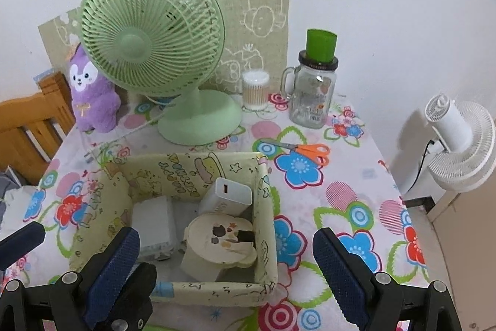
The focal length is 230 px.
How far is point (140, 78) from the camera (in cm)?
27.9
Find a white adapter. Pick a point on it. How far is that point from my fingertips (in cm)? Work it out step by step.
Where the fingertips would meet: at (228, 229), depth ~ 12.9 cm
White adapter: at (228, 196), depth ~ 25.2 cm
Forward = object depth - fingertip depth = 25.2 - 12.9 = 12.3 cm
Right of the fingertips ~ 0.1 cm
Down from the fingertips ~ -0.3 cm
Total distance = sqrt(forward**2 + right**2 + down**2) = sqrt(12.3**2 + 0.1**2 + (-0.3)**2) = 12.3 cm
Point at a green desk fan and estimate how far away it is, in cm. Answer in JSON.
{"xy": [152, 20], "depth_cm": 20.8}
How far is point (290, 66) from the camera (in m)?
0.472
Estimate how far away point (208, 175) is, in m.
0.275
